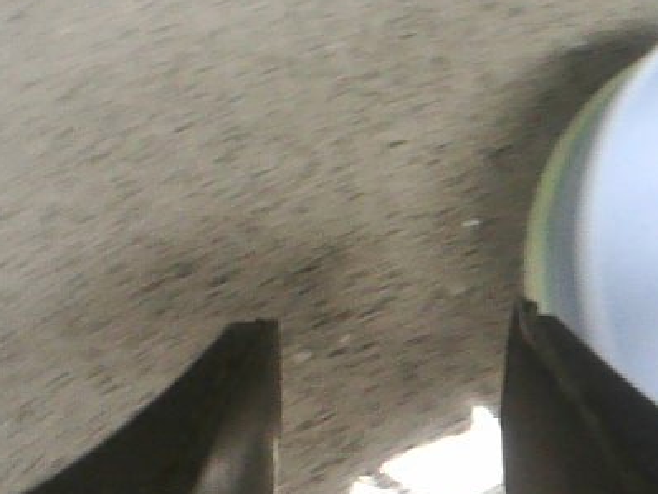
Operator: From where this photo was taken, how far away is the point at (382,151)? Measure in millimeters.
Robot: 246 mm.
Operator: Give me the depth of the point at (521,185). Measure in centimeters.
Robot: 24.6 cm.
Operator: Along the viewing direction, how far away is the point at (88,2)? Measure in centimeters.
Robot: 24.9 cm.
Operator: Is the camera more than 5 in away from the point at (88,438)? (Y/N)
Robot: Y.
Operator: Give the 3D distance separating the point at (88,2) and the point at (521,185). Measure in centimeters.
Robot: 14.3 cm.
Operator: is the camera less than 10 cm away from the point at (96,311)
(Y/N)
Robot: N.
